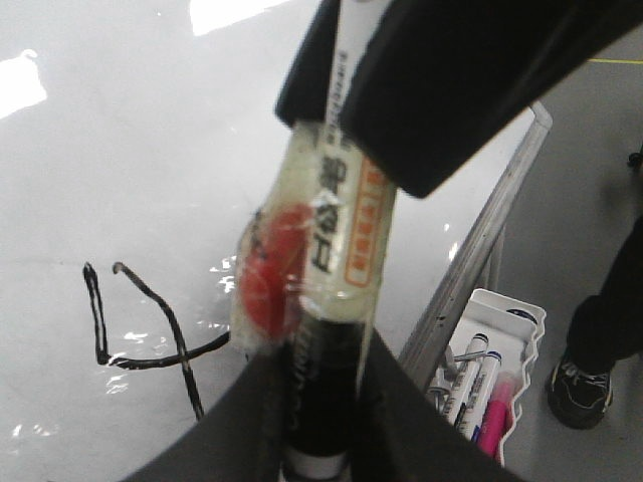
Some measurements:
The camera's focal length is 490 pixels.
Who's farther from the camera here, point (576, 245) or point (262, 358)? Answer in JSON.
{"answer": "point (576, 245)"}

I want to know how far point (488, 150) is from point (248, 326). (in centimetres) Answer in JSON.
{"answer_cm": 36.1}

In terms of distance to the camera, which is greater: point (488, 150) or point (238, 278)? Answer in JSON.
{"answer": "point (488, 150)"}

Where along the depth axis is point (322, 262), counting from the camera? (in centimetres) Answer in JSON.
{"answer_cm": 8.8}

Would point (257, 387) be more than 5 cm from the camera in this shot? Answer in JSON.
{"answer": true}

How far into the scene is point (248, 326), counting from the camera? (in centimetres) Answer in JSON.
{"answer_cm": 10.3}

